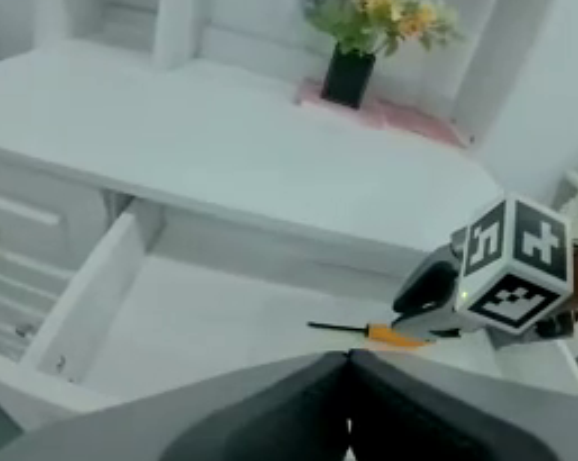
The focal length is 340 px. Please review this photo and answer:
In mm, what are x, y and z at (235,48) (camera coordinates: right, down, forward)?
(-147, -451, 785)

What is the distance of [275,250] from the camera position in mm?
506

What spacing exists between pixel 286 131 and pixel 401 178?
0.204 metres

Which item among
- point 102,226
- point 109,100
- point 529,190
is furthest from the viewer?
point 529,190

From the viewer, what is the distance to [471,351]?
1.388ft

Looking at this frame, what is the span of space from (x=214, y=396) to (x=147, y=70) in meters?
0.705

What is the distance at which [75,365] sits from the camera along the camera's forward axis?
289mm

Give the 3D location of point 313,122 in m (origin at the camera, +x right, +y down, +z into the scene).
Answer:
(0.043, -0.202, 0.613)

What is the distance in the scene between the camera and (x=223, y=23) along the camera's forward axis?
2.514 feet

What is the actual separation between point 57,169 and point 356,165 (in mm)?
399

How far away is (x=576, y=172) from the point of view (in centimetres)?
88.5

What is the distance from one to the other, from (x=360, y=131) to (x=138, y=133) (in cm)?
40.0

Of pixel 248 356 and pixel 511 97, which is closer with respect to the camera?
pixel 248 356

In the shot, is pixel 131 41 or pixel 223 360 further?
pixel 131 41

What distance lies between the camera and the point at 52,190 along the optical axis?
0.369m

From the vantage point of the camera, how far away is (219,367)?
1.148ft

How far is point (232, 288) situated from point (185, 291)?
0.191 ft

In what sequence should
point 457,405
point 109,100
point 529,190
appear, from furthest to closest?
1. point 529,190
2. point 109,100
3. point 457,405

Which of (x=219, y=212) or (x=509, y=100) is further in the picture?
(x=509, y=100)

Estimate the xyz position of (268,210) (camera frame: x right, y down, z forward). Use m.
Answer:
(-0.022, -0.022, 0.371)

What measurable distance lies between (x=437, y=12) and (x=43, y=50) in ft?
2.594

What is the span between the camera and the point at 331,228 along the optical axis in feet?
1.216

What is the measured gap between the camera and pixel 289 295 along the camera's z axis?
1.468 ft
